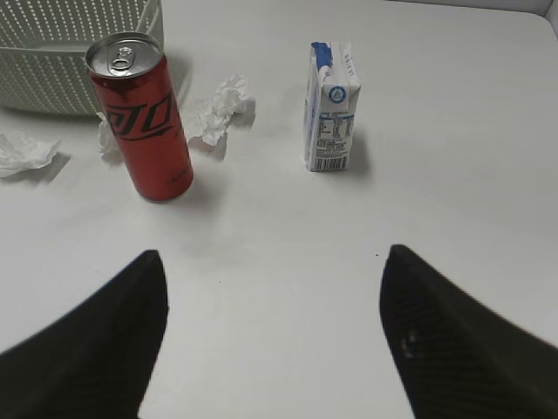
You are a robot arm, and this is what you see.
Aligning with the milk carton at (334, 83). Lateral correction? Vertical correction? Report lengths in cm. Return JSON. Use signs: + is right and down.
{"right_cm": 5.1, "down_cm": -1.1}
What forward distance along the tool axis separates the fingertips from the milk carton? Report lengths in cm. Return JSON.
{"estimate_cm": 24.8}
